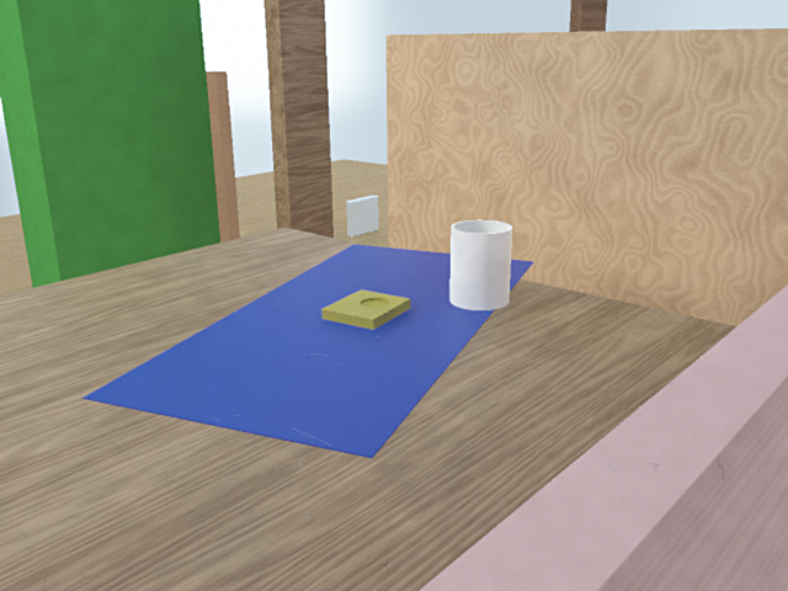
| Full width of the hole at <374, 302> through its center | 3.5 cm |
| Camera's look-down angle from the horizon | 19° |
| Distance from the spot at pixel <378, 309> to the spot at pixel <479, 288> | 12.1 cm |
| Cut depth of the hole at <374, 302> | 0.4 cm |
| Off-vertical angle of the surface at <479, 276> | 0° |
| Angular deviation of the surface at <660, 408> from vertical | 90° |
